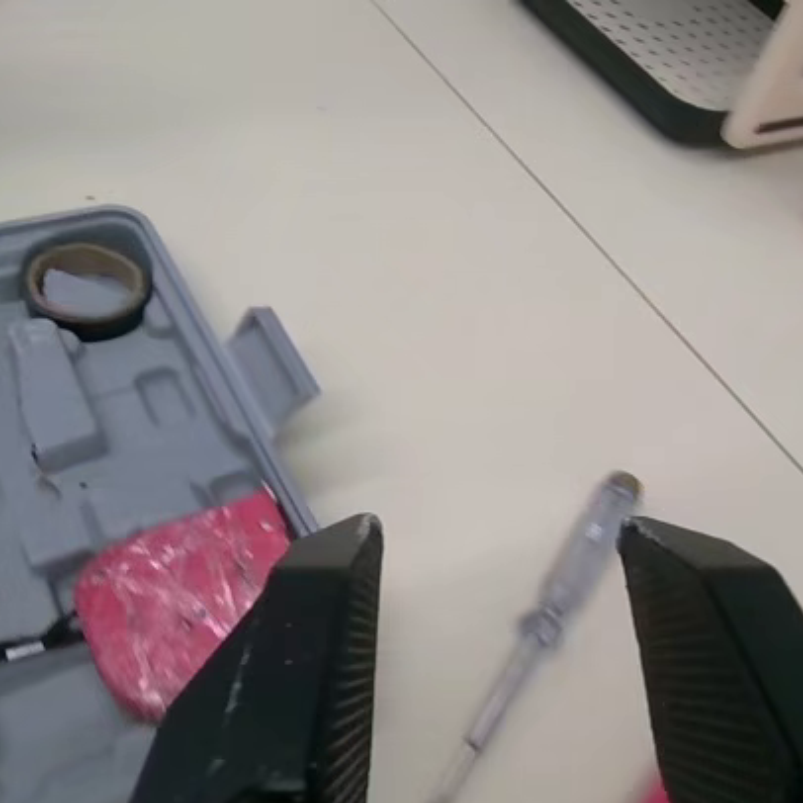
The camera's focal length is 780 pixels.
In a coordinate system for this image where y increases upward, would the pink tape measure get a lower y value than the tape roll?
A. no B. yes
B.
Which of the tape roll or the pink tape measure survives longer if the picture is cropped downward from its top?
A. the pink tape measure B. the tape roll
A.
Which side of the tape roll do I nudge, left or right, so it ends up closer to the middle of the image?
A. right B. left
B.
